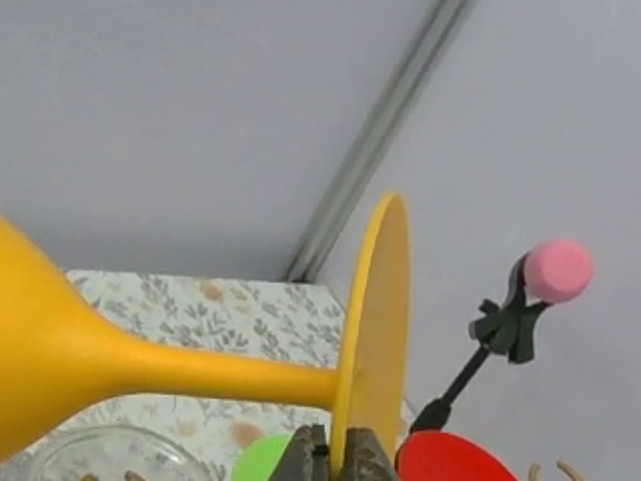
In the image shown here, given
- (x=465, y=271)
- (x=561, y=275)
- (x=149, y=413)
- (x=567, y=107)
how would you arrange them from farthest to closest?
(x=465, y=271) > (x=567, y=107) > (x=149, y=413) > (x=561, y=275)

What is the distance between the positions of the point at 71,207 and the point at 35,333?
809 millimetres

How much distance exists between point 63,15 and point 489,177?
453 millimetres

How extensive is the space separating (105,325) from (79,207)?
0.807 m

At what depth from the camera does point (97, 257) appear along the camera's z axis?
39.34 inches

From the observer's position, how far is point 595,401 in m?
0.817

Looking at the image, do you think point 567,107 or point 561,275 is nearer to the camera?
point 561,275

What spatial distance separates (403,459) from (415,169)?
2.272 ft

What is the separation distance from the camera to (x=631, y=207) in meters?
0.804

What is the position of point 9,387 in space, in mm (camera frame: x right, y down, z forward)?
(-57, 27, 157)

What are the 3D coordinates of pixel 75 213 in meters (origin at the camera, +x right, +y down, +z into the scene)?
(-0.263, -0.027, 0.945)

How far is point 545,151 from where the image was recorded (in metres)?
0.886

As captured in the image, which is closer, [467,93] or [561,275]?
[561,275]

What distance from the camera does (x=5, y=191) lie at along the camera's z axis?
89.0 cm

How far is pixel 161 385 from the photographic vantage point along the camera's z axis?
0.163 metres

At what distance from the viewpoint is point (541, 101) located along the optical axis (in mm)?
894

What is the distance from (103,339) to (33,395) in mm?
16

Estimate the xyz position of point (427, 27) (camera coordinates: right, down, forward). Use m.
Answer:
(0.120, -0.235, 0.998)

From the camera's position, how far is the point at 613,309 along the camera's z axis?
81.0cm

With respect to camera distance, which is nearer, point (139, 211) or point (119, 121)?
point (119, 121)

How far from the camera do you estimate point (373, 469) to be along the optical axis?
0.114 meters

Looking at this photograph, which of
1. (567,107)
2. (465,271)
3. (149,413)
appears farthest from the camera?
(465,271)

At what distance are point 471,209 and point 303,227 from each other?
256mm
